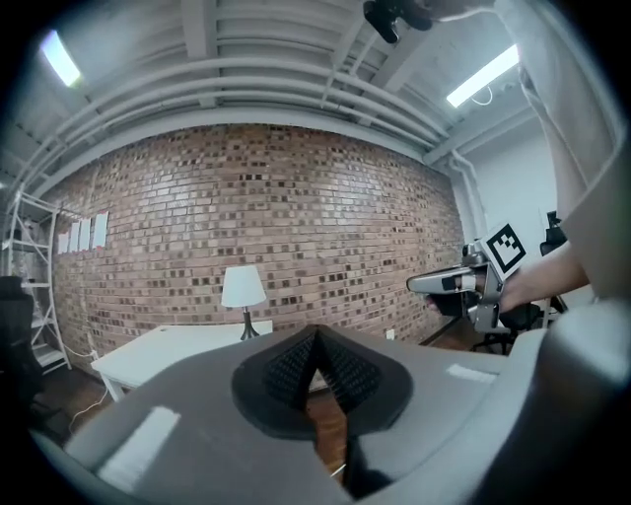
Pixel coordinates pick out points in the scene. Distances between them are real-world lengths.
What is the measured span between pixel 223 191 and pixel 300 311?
1.011 meters

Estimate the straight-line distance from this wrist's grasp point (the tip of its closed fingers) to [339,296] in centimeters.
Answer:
104.4

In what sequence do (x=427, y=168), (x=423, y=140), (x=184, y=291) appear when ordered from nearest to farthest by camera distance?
(x=184, y=291), (x=423, y=140), (x=427, y=168)

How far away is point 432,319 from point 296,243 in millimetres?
1806

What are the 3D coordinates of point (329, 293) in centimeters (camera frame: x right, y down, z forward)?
(11.0, 30.7, 107.6)

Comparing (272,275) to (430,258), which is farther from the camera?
(430,258)

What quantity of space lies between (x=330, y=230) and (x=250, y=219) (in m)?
0.590

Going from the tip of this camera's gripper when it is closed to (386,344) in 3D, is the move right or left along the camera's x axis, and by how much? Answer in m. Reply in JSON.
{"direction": "right", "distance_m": 0.033}

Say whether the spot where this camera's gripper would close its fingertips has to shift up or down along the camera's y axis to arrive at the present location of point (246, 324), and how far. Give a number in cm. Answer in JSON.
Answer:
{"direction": "down", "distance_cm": 30.6}

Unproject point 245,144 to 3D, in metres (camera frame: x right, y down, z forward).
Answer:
(-0.575, -0.887, 1.003)

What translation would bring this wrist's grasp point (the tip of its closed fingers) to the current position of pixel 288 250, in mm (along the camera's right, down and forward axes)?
(-192, -67, 911)

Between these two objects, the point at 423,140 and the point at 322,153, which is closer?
the point at 322,153

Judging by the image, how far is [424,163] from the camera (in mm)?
1763

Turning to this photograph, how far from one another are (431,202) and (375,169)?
3.288ft

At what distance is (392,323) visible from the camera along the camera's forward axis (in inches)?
48.32

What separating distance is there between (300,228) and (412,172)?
5.695ft

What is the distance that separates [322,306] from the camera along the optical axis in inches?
41.30

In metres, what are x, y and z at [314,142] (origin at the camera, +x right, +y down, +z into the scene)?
(-0.009, -1.015, 1.198)

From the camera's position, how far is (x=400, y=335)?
1.244 meters

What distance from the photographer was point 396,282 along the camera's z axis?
4.223ft

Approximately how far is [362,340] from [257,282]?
675 millimetres

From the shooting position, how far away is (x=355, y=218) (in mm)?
1219

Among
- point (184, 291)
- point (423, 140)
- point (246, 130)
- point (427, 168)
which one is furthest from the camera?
point (427, 168)

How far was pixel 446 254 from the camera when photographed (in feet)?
5.388

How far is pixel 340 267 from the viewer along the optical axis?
1.126 m

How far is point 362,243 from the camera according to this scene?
1.212 metres

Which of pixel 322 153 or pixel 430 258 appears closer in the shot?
pixel 322 153
